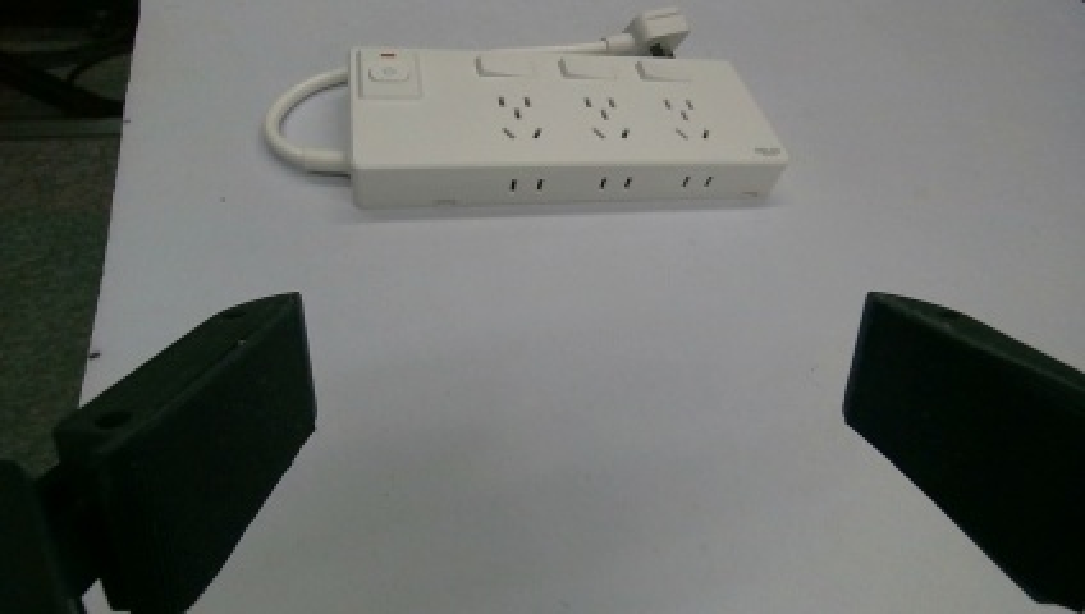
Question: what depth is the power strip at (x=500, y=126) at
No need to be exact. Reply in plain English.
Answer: The power strip at (x=500, y=126) has a depth from the camera of 258 millimetres.

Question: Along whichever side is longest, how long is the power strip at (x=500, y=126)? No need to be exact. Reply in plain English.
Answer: Judging from the image, the power strip at (x=500, y=126) is about 209 millimetres long.

